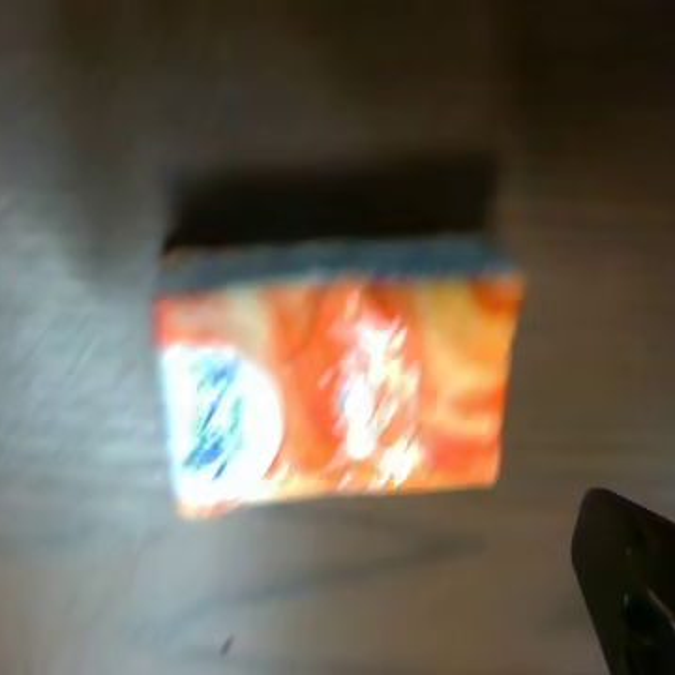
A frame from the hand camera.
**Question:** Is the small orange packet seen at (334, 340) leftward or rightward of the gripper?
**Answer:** Right.

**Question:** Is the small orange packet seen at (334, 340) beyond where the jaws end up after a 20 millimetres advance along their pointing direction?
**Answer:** Yes.

